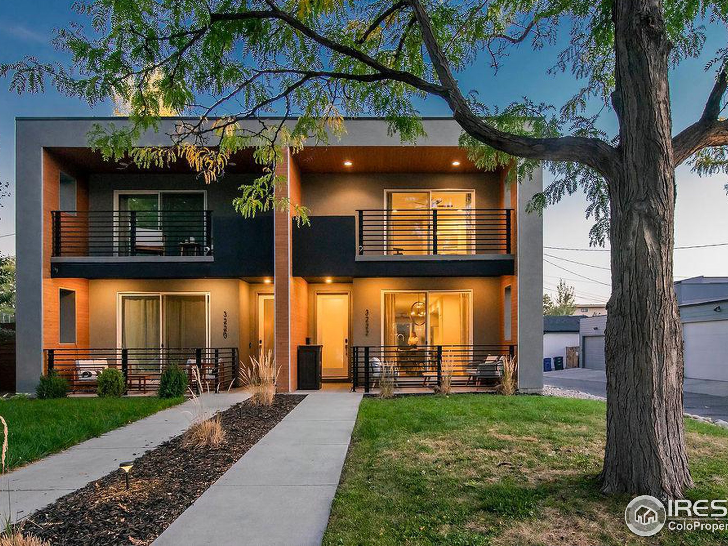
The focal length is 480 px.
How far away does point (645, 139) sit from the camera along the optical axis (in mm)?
4000

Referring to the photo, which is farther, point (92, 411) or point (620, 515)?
point (92, 411)

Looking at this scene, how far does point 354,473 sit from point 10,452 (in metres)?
3.99

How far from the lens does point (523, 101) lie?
5.76 metres

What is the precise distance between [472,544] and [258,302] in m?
11.0

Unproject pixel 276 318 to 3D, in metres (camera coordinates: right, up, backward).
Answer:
(-1.94, -1.01, -10.60)

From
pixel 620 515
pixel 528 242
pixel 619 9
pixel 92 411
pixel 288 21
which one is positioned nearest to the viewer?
pixel 620 515

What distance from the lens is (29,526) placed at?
362 cm

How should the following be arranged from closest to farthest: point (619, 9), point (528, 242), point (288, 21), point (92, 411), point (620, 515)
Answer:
point (620, 515), point (619, 9), point (288, 21), point (92, 411), point (528, 242)

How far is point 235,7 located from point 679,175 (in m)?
6.35

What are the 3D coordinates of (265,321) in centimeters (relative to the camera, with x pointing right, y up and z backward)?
(-280, -138, -1365)

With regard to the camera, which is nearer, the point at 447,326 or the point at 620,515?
the point at 620,515

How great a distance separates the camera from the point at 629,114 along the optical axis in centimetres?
410

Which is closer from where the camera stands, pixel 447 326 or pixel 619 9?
pixel 619 9

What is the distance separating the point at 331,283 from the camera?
1307cm

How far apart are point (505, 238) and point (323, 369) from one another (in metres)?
5.98

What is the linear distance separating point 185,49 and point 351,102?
2.24 m

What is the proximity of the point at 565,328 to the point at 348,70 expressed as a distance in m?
26.9

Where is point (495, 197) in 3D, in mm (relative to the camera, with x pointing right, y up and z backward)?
(3457, 1983, -12480)

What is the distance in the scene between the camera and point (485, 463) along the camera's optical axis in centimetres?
493

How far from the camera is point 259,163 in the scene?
8.80 metres

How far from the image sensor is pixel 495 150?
6.07 metres

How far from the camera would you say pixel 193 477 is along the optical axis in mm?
4758
